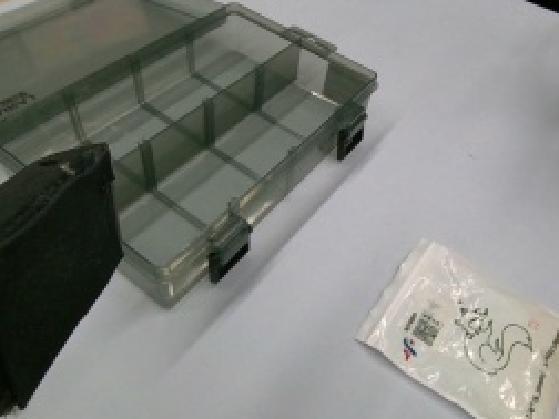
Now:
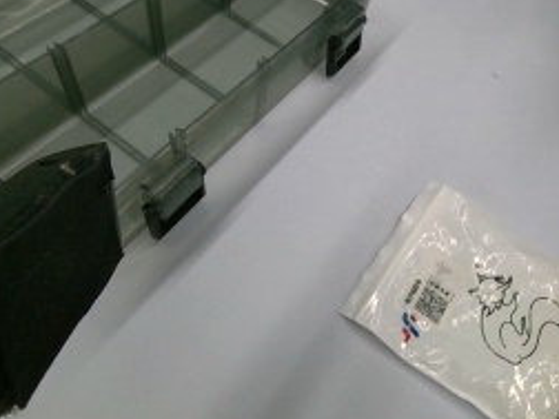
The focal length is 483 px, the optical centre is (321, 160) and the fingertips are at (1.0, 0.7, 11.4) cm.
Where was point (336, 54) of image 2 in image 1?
[344, 142]
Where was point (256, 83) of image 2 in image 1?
[287, 165]
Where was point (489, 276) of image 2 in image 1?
[469, 309]
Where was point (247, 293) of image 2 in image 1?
[283, 324]
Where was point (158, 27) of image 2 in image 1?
[210, 126]
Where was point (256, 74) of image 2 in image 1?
[287, 158]
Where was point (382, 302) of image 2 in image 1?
[387, 330]
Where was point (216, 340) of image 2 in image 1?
[260, 359]
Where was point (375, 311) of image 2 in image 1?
[382, 336]
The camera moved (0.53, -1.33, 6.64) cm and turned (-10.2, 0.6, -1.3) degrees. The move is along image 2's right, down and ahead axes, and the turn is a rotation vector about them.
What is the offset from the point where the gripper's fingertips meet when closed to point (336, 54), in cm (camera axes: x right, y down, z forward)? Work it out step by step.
Same point in image 1: (344, 142)
Lens distortion: small
Corrected for the turn = (344, 142) rotated by (10.2, -0.6, 1.3) degrees = (341, 55)
Disparity in x = 341 - 336 = 5 px, too small to triangulate
Estimated depth ≈ 23.5 cm
Right of the camera = (x - centre x) · depth / focal length = (336 - 321) · 23.5 / 483 = 0.7 cm
Down from the camera = (y - centre y) · depth / focal length = (54 - 160) · 23.5 / 483 = -5.2 cm
From the fingertips = (right, down, depth) - fingertips = (0.7, -5.2, 23.5) - (1.0, 0.7, 11.4) = (-0.3, -5.9, 12.1) cm
Between the fingers? no
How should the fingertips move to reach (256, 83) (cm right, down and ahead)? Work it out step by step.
Same point in image 1: (287, 165)
Lens distortion: small
Corrected for the turn = (287, 165) rotated by (10.2, -0.6, 1.3) degrees = (282, 77)
Disparity in x = 282 - 256 = 26 px
Pixels from centre = 282 - 321 = -39 px
Depth = (focal length · move right - pixels from centre · move ahead) / disparity = (483 · 0.53 - (-39) · 6.64) / 26 = (255.99 - (-258.96)) / 26 = 514.95 / 26 = 19.8 cm
Right of the camera = (x - centre x) · depth / focal length = (256 - 321) · 19.8 / 483 = -2.7 cm
Down from the camera = (y - centre y) · depth / focal length = (83 - 160) · 19.8 / 483 = -3.2 cm
From the fingertips = (right, down, depth) - fingertips = (-2.7, -3.2, 19.8) - (1.0, 0.7, 11.4) = (-3.7, -3.9, 8.4) cm
Between the fingers? no
